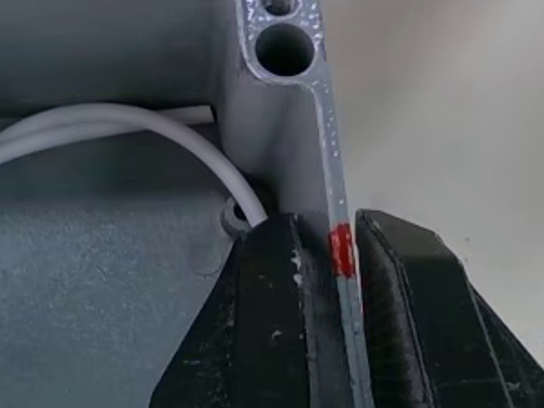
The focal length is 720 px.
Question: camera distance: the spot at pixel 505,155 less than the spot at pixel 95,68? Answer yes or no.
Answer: No.

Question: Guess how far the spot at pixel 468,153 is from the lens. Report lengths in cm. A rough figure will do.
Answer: 13

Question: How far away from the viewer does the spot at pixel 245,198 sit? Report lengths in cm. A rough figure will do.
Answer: 11

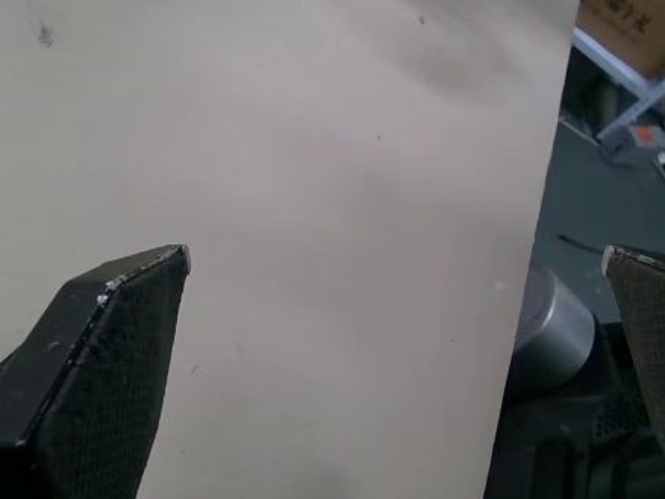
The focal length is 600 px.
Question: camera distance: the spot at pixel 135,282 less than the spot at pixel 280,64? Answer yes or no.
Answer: Yes.

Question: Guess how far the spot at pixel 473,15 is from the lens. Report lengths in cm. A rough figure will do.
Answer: 26

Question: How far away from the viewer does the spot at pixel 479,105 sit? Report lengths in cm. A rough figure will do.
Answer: 23

